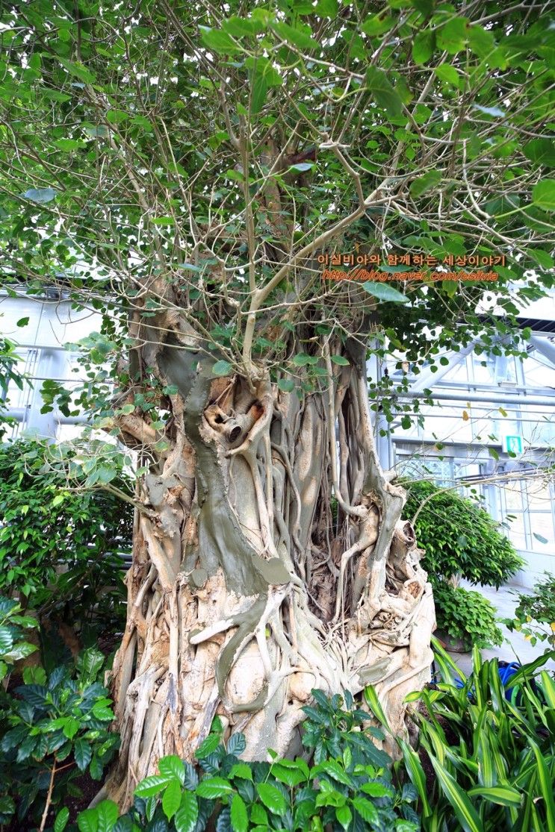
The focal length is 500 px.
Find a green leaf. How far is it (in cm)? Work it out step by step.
Location: (383, 92)
Edge pixels: (368, 66), (398, 116)
Span in pixels = √((398 − 368)² + (116 − 66)²) = 58 px
Actual span ≈ 17.0 cm
Depth = focal length × actual span / span in pixels = 500 × 17.0 / 58 = 146.6 cm
